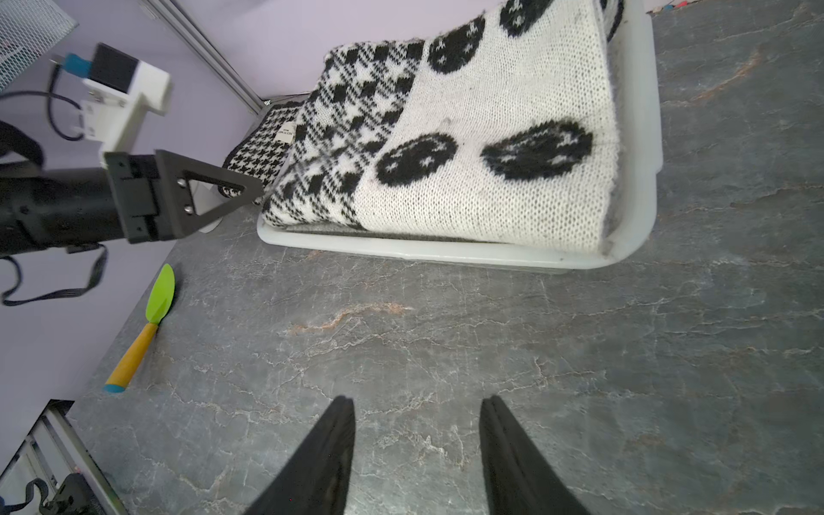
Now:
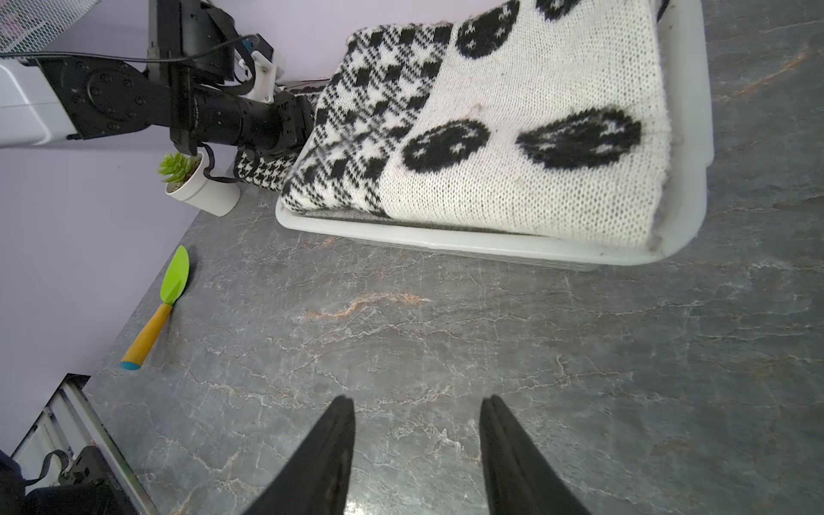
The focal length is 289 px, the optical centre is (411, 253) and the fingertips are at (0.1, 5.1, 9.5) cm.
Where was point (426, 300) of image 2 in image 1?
[409, 308]
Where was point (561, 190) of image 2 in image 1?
[520, 200]
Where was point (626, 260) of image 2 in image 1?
[584, 264]
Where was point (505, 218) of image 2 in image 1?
[472, 228]
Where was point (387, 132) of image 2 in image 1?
[362, 147]
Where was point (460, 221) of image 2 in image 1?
[432, 232]
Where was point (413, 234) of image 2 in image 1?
[389, 246]
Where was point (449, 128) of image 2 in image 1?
[421, 141]
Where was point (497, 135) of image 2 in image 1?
[464, 148]
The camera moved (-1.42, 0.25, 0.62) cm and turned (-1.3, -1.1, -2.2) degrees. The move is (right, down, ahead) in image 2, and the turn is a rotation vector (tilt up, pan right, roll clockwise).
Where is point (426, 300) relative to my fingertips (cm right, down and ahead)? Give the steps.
In image 1: (409, 308)
Lens distortion: small
Without the rotation = (409, 308) rotated by (1.3, 1.1, 2.2) degrees = (413, 301)
Disparity in x = 413 - 426 = -13 px
Pixels from centre = 413 - 411 = 2 px
Depth = (focal length · move right - pixels from centre · move ahead) / disparity = (289 · (-1.42) - 2 · 0.62) / (-13) = (-410.38 - 1.24) / (-13) = -411.62 / (-13) = 31.7 cm
Right of the camera ≈ 1.7 cm
Down from the camera ≈ 4.8 cm
From the fingertips = (right, down, depth) - fingertips = (1.7, 4.8, 31.7) - (0.1, 5.1, 9.5) = (1.6, -0.3, 22.2) cm
Would the fingertips close on that exact spot? no
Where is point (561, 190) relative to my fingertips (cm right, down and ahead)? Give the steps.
In image 1: (520, 200)
Lens distortion: small
Without the rotation = (520, 200) rotated by (1.3, 1.1, 2.2) degrees = (529, 197)
Disparity in x = 529 - 561 = -32 px
Pixels from centre = 529 - 411 = 118 px
Depth = (focal length · move right - pixels from centre · move ahead) / disparity = (289 · (-1.42) - 118 · 0.62) / (-32) = (-410.38 - 73.16) / (-32) = -483.54 / (-32) = 15.1 cm
Right of the camera ≈ 7.9 cm
Down from the camera ≈ -3.0 cm
From the fingertips = (right, down, depth) - fingertips = (7.9, -3.0, 15.1) - (0.1, 5.1, 9.5) = (7.8, -8.1, 5.6) cm
Would the fingertips close on that exact spot? no
